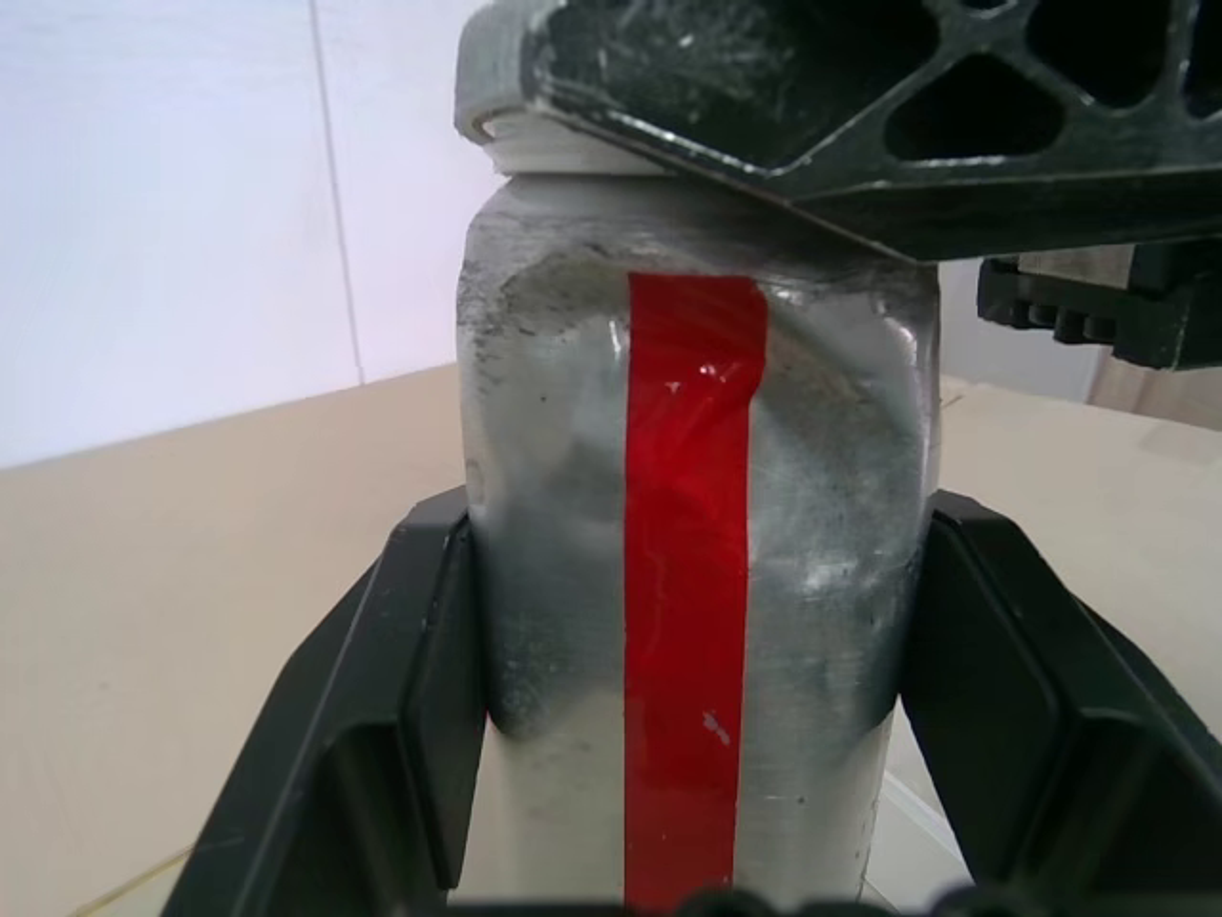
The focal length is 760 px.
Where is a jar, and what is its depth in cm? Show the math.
Position in the image: (699, 633)
Endpoints: (469, 504), (926, 514)
Size in pixels = sqrt((926 - 469)**2 + (514 - 504)**2) = 457 px
True size ~ 4.6 cm
Distance from the camera = focal length * true size / size in pixels = 760 * 4.6 / 457 = 7.6 cm
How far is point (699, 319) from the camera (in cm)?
6.4
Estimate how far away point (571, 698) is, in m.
0.077
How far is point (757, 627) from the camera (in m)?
0.071
